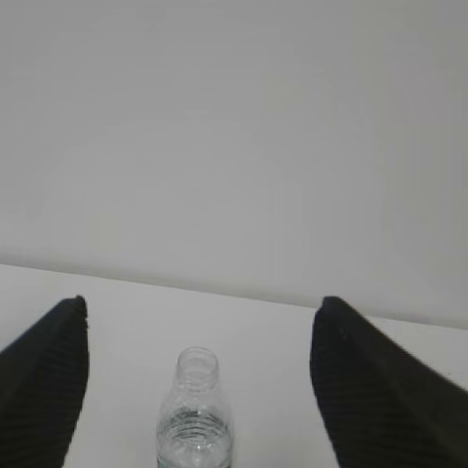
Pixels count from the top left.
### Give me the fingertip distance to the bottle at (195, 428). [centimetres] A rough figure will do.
27

